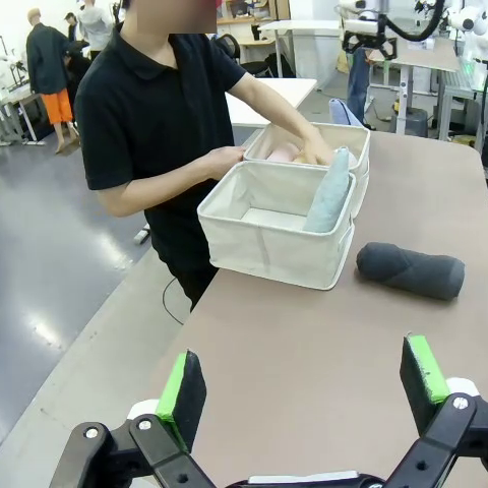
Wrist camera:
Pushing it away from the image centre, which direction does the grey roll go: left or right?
right
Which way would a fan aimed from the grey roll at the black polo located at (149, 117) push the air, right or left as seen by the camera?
left
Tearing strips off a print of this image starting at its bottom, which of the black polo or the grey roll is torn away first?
the grey roll
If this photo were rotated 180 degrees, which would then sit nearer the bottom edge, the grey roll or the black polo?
the black polo
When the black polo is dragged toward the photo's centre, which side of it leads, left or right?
right
